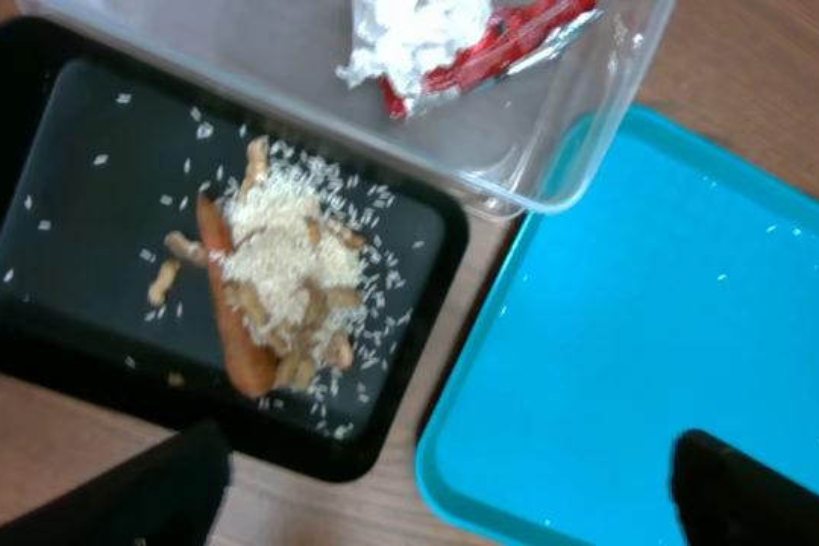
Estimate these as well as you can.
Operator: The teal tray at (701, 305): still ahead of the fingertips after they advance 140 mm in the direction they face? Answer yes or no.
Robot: Yes.
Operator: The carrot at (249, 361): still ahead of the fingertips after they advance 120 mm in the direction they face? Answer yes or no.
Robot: Yes.
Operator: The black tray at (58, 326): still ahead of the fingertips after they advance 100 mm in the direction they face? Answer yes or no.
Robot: Yes.
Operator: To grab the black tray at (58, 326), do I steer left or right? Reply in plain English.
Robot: The lateral correction needed for the black tray at (58, 326) is to the left.
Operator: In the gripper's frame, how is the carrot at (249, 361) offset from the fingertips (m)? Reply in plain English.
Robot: In the end effector's frame, the offset from the fingertips to the carrot at (249, 361) is 0.120 m to the left, 0.103 m down and 0.168 m forward.
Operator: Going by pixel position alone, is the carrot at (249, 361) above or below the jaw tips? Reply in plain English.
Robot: In the image, the carrot at (249, 361) is above the jaw tips.
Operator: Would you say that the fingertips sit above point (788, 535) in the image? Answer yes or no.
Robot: Yes.
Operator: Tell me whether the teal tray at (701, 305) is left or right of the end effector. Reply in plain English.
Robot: To reach the teal tray at (701, 305), the hand has to go right.
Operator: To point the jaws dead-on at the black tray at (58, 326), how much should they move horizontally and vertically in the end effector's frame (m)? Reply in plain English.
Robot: Aligning the claw with the black tray at (58, 326) in the gripper's frame takes 0.243 m to the left and 0.089 m down.
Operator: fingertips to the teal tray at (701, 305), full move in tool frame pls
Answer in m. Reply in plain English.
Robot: Using the gripper's own axes, the move from the fingertips to the teal tray at (701, 305) is 0.178 m to the right, 0.101 m down and 0.233 m forward.
